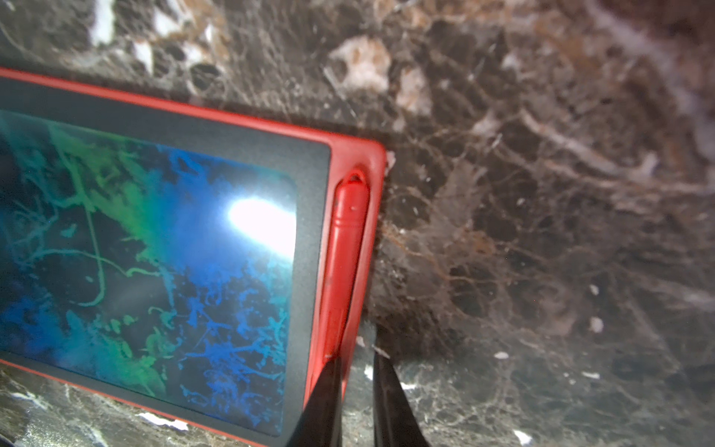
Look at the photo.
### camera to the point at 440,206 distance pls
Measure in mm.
approximately 74 mm

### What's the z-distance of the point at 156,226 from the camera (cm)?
approximately 8.9 cm

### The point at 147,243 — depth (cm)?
approximately 9.3 cm

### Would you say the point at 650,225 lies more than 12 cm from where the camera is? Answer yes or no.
no

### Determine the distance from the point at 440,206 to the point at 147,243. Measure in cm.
approximately 10.4 cm

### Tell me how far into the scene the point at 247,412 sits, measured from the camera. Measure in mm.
approximately 117 mm

